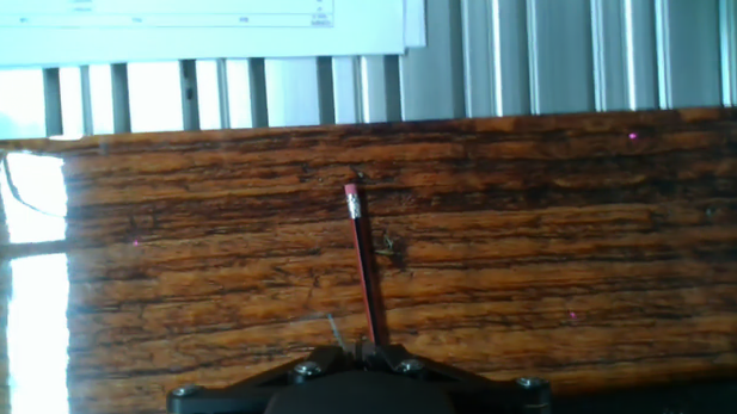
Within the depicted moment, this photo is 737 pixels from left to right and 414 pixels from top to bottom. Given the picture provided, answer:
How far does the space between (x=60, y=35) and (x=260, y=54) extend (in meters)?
0.115

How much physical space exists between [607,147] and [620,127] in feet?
0.047

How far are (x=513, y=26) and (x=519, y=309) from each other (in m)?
0.168

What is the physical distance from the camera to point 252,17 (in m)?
0.314

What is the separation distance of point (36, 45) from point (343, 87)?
0.177 metres

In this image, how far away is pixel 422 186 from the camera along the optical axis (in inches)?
12.56

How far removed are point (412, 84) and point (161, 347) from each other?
214mm

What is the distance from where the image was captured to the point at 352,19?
31.6 centimetres

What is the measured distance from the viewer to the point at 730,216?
32.3 cm

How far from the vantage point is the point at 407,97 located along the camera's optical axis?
0.320 m

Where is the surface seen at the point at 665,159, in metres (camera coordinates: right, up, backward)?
(0.177, 0.028, -0.321)

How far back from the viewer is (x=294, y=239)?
0.318 metres

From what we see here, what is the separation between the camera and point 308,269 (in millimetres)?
319

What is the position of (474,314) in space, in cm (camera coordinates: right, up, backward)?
(6.3, -6.4, -32.2)

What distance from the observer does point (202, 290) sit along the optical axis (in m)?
0.318

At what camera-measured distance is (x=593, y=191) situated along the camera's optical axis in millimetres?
321

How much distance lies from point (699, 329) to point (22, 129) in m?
0.416

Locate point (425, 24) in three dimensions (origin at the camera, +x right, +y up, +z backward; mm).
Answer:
(34, 108, -317)
